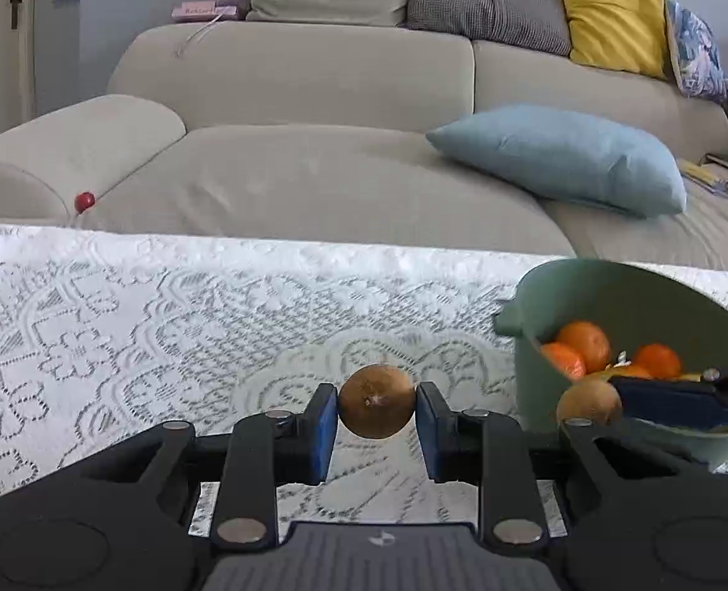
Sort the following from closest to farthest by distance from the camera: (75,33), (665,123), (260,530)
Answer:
(260,530) → (665,123) → (75,33)

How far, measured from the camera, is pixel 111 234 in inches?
19.97

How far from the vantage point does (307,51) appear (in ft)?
3.549

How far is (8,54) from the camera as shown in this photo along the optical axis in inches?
71.90

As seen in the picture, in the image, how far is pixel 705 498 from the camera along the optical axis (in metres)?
0.054

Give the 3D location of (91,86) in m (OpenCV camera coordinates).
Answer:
(-0.901, -0.675, 1.240)

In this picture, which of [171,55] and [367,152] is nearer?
[367,152]

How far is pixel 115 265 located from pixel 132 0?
120.4cm

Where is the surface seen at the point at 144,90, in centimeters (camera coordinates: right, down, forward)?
(-58.6, -53.7, 106.5)

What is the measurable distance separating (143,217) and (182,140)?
421mm

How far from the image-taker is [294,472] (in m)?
0.102

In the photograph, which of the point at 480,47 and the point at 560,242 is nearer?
the point at 560,242

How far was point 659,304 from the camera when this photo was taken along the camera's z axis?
327 mm

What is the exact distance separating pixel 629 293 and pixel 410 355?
18.5cm

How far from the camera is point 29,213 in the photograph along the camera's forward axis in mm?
576

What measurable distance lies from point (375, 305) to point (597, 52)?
1195 millimetres

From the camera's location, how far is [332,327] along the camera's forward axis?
380 mm
